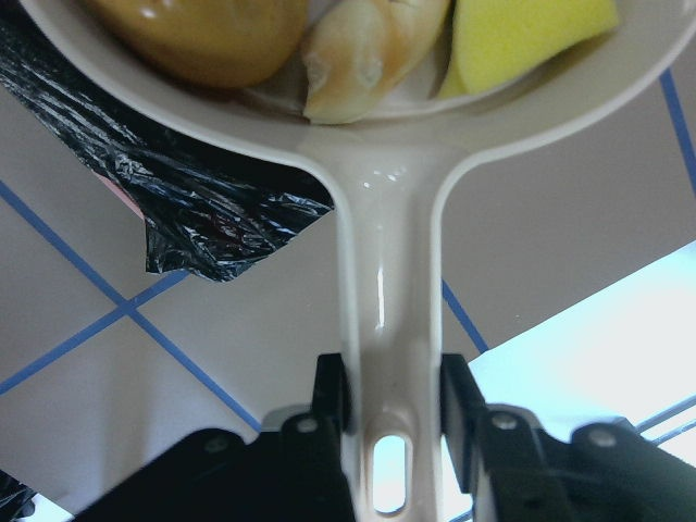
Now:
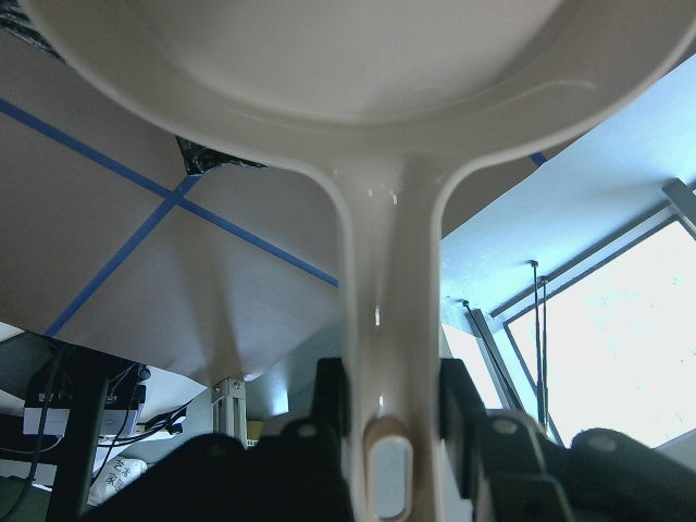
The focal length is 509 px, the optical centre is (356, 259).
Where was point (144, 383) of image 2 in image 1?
[22, 521]
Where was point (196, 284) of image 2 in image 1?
[120, 404]
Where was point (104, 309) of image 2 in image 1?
[13, 412]
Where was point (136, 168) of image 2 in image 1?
[100, 270]
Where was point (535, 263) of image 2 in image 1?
hidden
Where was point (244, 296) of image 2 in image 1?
[166, 429]
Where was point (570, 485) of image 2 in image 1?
on the gripper
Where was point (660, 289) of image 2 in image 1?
out of view
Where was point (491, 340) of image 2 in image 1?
out of view
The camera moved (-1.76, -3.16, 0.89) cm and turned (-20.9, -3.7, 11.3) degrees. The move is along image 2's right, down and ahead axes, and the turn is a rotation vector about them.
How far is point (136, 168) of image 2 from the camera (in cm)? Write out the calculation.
Match in image 1: (100, 270)
Lens distortion: small
With the camera's turn undone = (100, 270) rotated by (20.9, 3.7, -11.3) degrees = (119, 130)
Disparity in y = 130 - 168 = -38 px
Pixels from centre = 130 - 259 = -129 px
Depth = (focal length × move down - pixels from centre × move ahead) / disparity = (509 × (-3.16) - (-129) × 0.89) / (-38) = (-1608.44 - (-114.81)) / (-38) = -1493.63 / (-38) = 39.3 cm
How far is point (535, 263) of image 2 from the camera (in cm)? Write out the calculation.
Match in image 1: hidden, so can't triangulate
Depth by eye ≈ 189.1 cm
